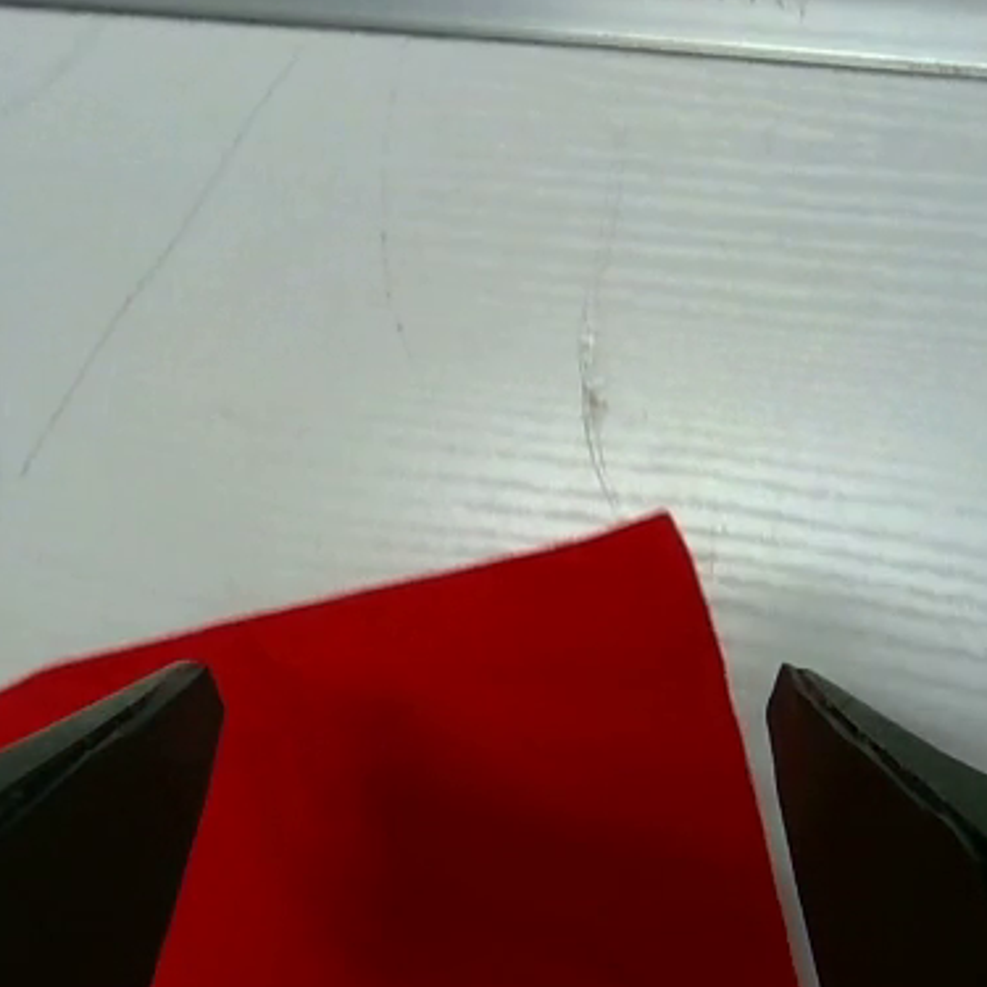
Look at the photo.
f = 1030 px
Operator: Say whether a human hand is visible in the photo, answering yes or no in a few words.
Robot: No, no hand visible
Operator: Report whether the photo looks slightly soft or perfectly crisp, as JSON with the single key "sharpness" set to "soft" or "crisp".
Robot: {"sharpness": "soft"}
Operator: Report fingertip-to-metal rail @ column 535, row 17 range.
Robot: About 129 mm.
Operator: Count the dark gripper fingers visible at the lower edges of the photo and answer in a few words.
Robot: Two fingers
